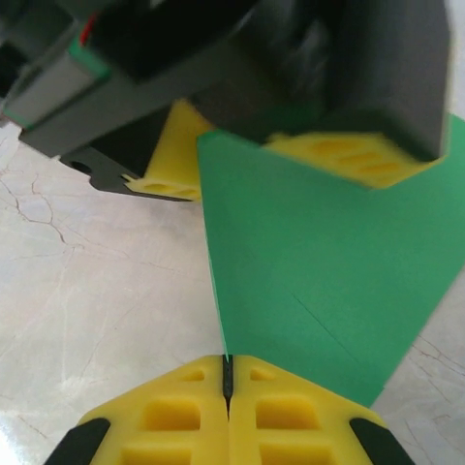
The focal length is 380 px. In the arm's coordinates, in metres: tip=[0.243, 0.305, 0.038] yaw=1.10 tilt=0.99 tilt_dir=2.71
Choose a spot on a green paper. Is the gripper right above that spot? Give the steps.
Green paper: pixel (335, 282)
Spot straight below the gripper: (235, 394)
Error right in the picture ~ 0.035 m
Error up in the picture ~ 0.035 m
Picture right, in the arm's axes = (cos(yaw), sin(yaw)) = (cos(1.10), sin(1.10)) = (0.454, 0.891)
Picture up, in the arm's axes = (-sin(yaw), cos(yaw)) = (-0.891, 0.454)
Move = error right * picture right + error up * picture up = 0.035 * (0.454, 0.891) + 0.035 * (-0.891, 0.454) = (-0.015, 0.047) m
New position = tip + move = (0.243, 0.305) + (-0.015, 0.047) = (0.228, 0.352) m
Length of the move = sqrt((-0.015)**2 + 0.047**2) = 0.049 m
Lined up (within 0.02 m)? 0.049 >= 0.02, so no
